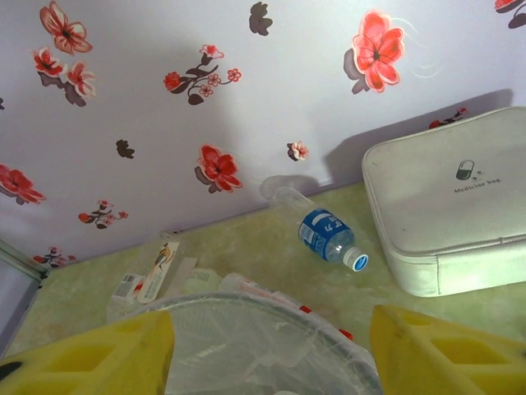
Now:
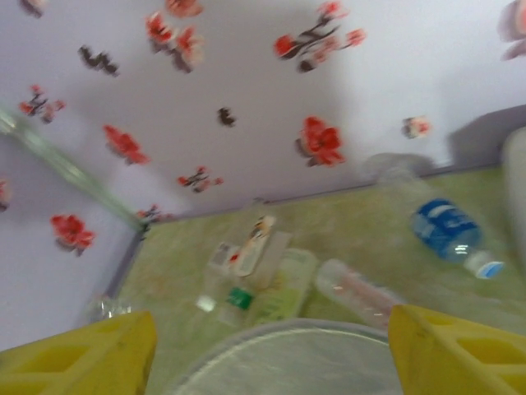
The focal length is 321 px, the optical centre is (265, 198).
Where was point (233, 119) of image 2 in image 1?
[132, 151]
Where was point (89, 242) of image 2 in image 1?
out of view
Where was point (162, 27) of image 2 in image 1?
[52, 61]
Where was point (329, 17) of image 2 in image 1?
[211, 57]
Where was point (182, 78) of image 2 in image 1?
[76, 111]
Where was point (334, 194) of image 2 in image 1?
[236, 218]
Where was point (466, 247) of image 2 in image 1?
[341, 247]
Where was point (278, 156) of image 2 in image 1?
[180, 185]
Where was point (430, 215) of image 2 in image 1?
[312, 223]
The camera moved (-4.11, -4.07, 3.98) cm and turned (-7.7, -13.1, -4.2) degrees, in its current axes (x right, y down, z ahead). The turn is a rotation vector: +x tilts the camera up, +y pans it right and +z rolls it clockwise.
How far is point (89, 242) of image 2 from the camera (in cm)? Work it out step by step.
In image 1: out of view, so can't triangulate
Estimated depth ~ 81.9 cm
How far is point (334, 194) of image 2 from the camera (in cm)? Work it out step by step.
In image 1: (236, 218)
Lens distortion: small
Without the rotation = (236, 218) rotated by (7.7, 13.1, 4.2) degrees = (310, 175)
Parallax in x = 310 - 334 = -24 px
Pixels from centre = 310 - 265 = 45 px
Depth = (focal length * move right - pixels from centre * move ahead) / parallax = (321 * (-4.11) - 45 * 3.98) / (-24) = (-1319.31 - 179.1) / (-24) = -1498.41 / (-24) = 62.4 cm
